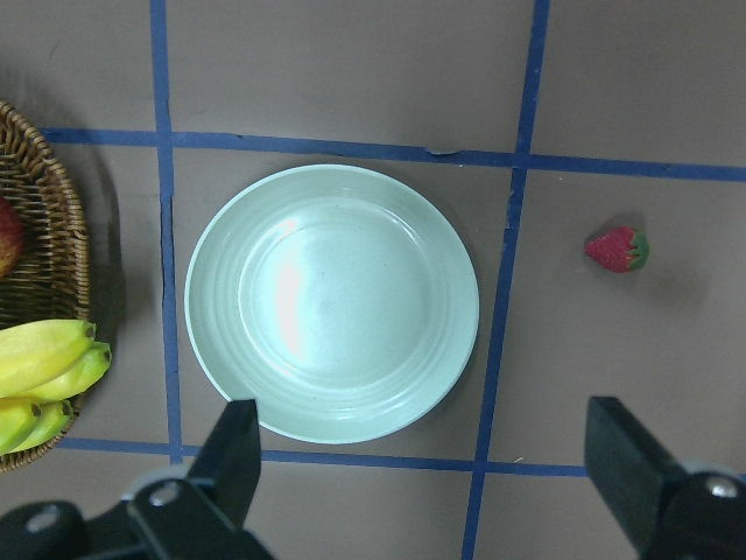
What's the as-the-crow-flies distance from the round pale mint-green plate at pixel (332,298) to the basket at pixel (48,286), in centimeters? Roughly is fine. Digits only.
20
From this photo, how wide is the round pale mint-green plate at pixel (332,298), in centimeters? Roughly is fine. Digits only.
20
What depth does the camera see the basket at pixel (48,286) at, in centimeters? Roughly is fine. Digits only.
38
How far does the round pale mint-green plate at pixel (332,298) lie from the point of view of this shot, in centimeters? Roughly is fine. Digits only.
38
